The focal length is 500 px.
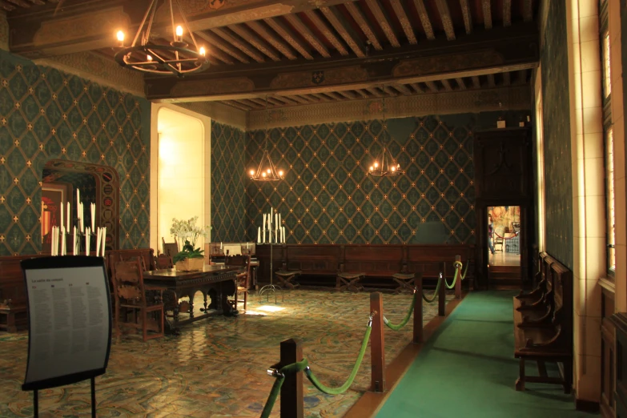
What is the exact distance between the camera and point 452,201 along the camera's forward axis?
1245 centimetres

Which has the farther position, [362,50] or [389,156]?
[389,156]

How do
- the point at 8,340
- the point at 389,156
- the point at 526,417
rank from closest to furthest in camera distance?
the point at 526,417 → the point at 8,340 → the point at 389,156

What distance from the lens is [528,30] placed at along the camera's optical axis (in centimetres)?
838

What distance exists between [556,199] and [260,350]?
4.07m

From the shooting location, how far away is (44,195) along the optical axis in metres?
11.3

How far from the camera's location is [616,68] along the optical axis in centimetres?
306

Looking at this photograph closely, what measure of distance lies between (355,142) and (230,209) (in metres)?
3.86

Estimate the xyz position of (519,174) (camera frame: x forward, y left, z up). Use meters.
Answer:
(11.45, -4.70, 0.80)

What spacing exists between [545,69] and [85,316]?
6.98 m

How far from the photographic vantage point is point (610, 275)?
394 cm

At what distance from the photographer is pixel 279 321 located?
808 centimetres

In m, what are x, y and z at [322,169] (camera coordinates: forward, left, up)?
(13.67, -0.24, 1.08)

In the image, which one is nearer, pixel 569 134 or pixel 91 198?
pixel 569 134

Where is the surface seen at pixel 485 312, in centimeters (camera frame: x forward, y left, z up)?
(876, -301, -181)

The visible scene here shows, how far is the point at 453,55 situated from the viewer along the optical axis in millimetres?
9008

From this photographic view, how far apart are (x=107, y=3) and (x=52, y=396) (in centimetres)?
546

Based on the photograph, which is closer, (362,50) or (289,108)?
(362,50)

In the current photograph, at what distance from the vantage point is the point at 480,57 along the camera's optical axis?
29.0 feet

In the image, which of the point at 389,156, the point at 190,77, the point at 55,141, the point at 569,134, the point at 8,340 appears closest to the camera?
the point at 569,134

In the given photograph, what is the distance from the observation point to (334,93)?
41.8ft

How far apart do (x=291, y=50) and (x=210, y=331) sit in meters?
5.50

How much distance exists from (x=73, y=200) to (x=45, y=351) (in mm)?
9130
